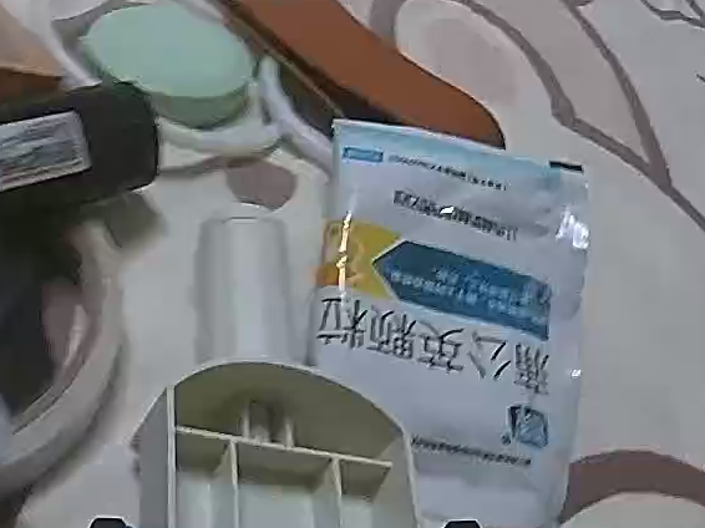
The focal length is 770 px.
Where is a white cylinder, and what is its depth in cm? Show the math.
Location: (250, 305)
Edge pixels: (197, 288), (291, 287)
Size in the image = sqrt((291 - 197)^2 + (288 - 287)^2) = 94 px
Actual size: about 2.0 cm
Distance = focal length * actual size / size in the image = 770 * 2.0 / 94 = 16.4 cm
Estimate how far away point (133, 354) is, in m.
0.15
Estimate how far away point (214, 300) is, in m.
0.16
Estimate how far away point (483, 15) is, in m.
0.32
